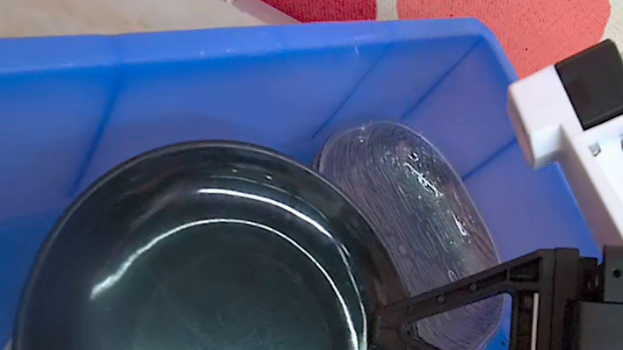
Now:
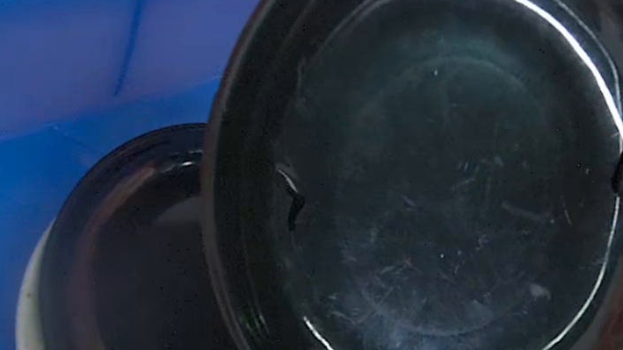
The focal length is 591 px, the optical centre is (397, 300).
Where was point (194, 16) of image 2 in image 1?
[164, 111]
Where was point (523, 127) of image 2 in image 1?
moved
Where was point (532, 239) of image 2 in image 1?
moved
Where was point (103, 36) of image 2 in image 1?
[67, 128]
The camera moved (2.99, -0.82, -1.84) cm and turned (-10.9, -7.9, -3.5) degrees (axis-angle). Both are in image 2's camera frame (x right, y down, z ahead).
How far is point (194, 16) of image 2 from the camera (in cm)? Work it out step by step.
Same point in image 1: (164, 111)
Lens distortion: small, but non-square pixels can throw off triangulation
Depth by eye: about 24.8 cm
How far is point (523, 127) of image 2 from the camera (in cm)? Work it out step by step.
Same point in image 1: it moved, so can't triangulate
Depth by eye: about 18.8 cm
